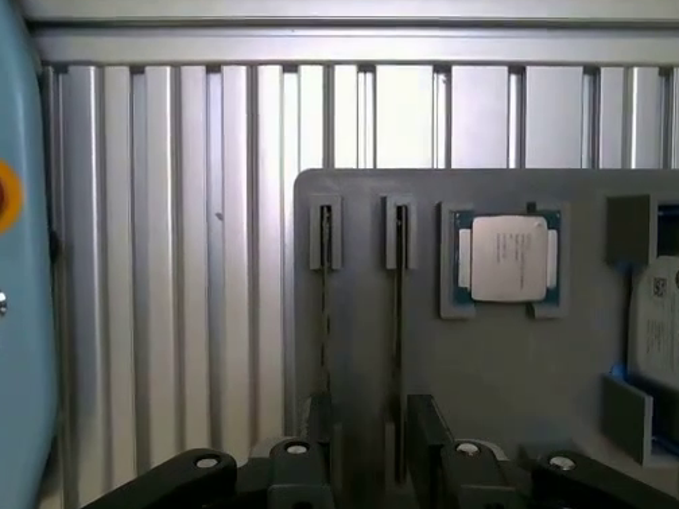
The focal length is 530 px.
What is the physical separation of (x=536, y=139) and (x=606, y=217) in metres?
0.05

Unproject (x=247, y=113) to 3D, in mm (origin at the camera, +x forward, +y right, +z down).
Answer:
(277, -48, -74)

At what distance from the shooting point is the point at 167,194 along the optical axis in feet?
0.91

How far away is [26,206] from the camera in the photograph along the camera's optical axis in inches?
9.25

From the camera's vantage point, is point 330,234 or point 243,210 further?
point 243,210

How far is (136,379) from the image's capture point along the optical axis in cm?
28.2

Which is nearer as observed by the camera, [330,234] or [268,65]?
[330,234]

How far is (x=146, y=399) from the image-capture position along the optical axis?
28.2 cm

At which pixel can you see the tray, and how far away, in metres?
(505, 379), 0.278 metres

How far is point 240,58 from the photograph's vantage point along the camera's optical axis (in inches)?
10.77

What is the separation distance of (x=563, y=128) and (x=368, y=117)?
0.338ft

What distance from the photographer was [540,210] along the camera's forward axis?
26.5 centimetres

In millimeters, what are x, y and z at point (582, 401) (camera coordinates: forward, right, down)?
(280, 128, 77)

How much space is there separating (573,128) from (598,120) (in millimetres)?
15

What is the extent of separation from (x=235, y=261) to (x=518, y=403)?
0.545 ft

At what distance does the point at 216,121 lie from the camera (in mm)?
278

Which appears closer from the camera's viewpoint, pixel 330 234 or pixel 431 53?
pixel 330 234

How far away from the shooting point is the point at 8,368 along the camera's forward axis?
0.24 m

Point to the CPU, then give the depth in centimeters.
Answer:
(513,257), 26.2 centimeters
